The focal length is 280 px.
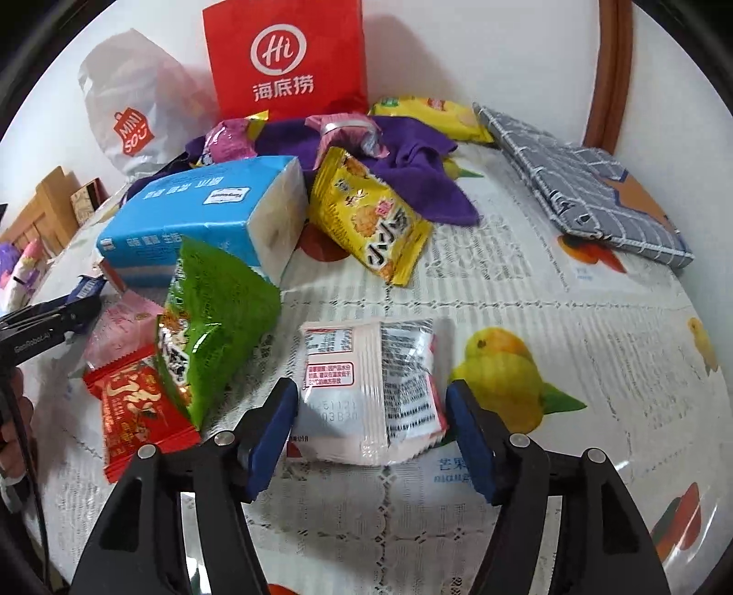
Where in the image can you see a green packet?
(206,321)

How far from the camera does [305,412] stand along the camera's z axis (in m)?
0.105

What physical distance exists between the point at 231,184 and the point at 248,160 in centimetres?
3.8

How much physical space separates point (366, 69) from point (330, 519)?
1.846 ft

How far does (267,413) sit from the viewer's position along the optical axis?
0.084m

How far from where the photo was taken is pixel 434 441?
0.324 feet

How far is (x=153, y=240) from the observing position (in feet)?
0.426

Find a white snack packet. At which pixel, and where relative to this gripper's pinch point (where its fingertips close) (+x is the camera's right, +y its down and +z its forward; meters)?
[371,389], offset (-0.001, -0.006, -0.023)

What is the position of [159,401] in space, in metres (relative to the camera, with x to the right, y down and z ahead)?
(-0.098, 0.041, 0.098)

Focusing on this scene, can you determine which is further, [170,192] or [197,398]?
[170,192]

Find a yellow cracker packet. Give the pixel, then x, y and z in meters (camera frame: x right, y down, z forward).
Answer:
(371, 224), at (0.000, -0.049, 0.156)

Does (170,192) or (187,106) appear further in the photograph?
(187,106)

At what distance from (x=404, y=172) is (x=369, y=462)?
7.21 inches

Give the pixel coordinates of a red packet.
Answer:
(133, 408)

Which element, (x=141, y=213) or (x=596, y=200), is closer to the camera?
(x=141, y=213)

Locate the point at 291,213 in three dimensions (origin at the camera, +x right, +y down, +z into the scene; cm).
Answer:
(-5.4, -6.5, 17.4)

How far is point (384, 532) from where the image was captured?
0.270 feet

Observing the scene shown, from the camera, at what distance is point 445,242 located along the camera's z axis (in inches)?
7.52

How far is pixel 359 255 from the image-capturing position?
164mm

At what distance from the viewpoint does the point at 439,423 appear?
0.328ft

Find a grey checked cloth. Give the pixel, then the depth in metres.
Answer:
(591, 183), 0.249 metres

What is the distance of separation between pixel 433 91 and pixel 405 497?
0.550 m
